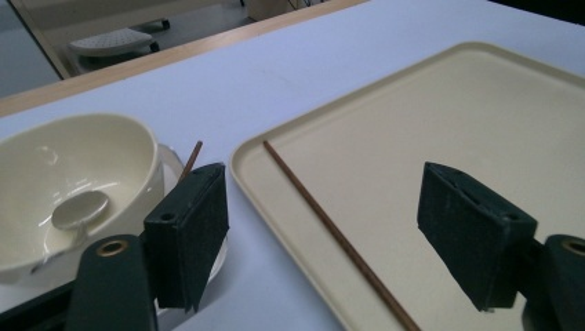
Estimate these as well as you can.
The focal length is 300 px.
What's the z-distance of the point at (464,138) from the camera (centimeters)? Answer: 28.0 centimeters
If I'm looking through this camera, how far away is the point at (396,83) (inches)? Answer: 13.7 inches
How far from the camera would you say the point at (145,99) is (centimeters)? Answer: 34.4 centimeters
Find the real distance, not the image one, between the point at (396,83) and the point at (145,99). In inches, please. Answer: 11.5 inches
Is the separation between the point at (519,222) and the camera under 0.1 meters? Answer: yes
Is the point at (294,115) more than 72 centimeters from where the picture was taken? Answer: no
